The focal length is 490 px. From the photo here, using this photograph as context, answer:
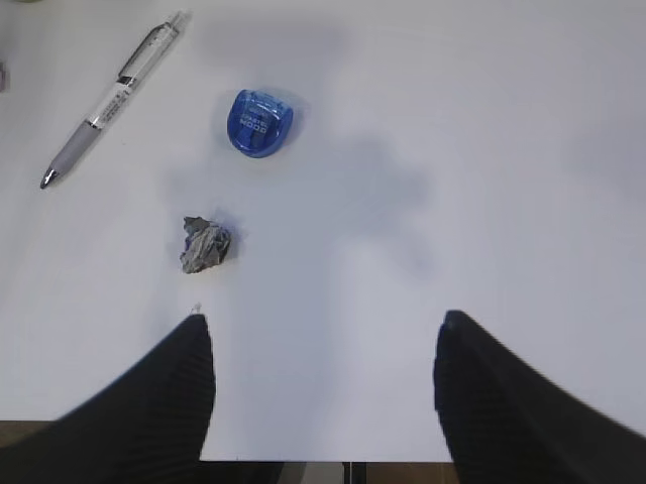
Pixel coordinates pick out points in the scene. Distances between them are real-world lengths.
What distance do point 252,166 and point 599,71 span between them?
0.735ft

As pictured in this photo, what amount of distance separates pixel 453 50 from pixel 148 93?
20.2cm

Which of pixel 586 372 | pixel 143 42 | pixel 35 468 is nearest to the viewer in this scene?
pixel 35 468

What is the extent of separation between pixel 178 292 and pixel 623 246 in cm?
27.8

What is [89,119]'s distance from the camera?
32.7cm

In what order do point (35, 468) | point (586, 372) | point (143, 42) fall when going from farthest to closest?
point (143, 42) > point (586, 372) > point (35, 468)

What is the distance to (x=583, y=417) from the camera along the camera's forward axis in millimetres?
74

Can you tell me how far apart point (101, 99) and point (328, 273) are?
19.4cm

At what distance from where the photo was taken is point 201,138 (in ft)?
1.083

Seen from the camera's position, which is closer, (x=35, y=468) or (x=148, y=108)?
(x=35, y=468)

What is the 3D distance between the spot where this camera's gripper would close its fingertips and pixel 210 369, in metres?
0.027

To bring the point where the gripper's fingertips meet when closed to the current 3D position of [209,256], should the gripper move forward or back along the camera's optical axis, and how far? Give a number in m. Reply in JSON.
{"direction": "forward", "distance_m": 0.188}

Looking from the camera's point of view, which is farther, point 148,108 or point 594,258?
point 148,108

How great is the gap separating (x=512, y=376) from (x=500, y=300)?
232 millimetres

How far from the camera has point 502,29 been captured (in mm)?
315

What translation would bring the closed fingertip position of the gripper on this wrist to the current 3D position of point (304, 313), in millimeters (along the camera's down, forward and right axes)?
(32, 196, -12)

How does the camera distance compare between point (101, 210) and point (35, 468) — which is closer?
point (35, 468)

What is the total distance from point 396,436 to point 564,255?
5.96 inches

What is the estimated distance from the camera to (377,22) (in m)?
0.323

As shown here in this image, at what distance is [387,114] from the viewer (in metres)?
0.319

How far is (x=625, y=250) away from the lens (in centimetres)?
30.0

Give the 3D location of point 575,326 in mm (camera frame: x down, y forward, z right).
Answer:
(62, 301, 151)

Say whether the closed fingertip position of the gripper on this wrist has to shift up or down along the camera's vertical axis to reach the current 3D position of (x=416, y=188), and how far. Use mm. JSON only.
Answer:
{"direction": "up", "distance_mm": 48}

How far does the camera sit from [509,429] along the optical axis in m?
0.078

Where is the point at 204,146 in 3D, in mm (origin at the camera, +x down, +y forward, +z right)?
(-51, 330, -80)

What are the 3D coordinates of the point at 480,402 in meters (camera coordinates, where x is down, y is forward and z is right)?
(0.033, 0.091, 0.028)

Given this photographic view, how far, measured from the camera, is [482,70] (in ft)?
1.031
